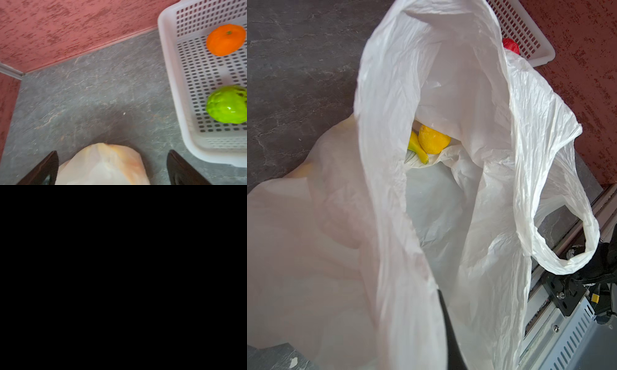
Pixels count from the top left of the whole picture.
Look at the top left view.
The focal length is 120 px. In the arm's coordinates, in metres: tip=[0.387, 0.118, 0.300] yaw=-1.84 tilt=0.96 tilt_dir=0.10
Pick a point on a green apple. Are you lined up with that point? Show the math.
Green apple: pixel (229, 104)
Where the gripper would land if lowered straight down: (157, 147)
Error right in the picture: about 0.155 m
Error up in the picture: about 0.073 m
Picture right, in the arm's axes = (cos(yaw), sin(yaw)) = (cos(-1.84), sin(-1.84)) = (-0.266, -0.964)
Picture up, in the arm's axes = (-sin(yaw), cos(yaw)) = (0.964, -0.266)
Move = error right * picture right + error up * picture up = 0.155 * (-0.266, -0.964) + 0.073 * (0.964, -0.266) = (0.029, -0.169) m
Goal = tip + move = (0.387, 0.118) + (0.029, -0.169) = (0.416, -0.051) m
Distance to move = sqrt(0.029^2 + (-0.169)^2) = 0.171 m
Lined up (within 0.02 m)? 0.171 >= 0.02, so no
